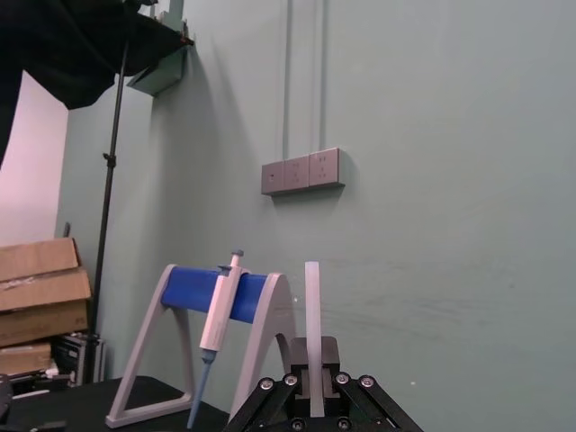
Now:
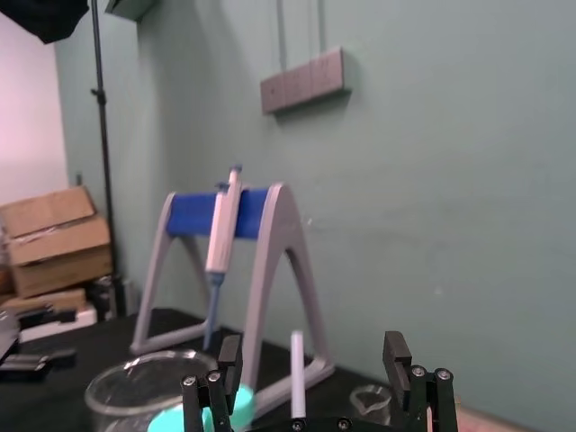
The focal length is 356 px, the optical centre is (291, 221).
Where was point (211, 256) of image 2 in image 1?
[207, 333]
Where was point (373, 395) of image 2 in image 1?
out of view
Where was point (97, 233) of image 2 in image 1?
[77, 287]
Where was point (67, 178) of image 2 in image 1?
[55, 228]
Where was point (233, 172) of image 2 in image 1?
[235, 257]
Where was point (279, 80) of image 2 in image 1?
[279, 167]
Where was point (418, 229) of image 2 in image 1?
[398, 319]
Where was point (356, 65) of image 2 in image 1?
[350, 164]
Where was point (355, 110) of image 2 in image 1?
[346, 202]
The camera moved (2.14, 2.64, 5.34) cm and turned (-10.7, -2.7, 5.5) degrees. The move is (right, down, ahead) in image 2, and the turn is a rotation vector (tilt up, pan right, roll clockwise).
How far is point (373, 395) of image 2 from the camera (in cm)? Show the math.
Same point in image 1: out of view, so can't triangulate
Estimated depth ≈ 37.2 cm
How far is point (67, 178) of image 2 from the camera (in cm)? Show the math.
Same point in image 1: (55, 228)
Lens distortion: small
With the camera's turn undone = (55, 228) rotated by (10.7, 2.7, -5.5) degrees = (75, 183)
Shift in x = 75 − 67 = 8 px, too small to triangulate
Estimated depth ≈ 238.4 cm
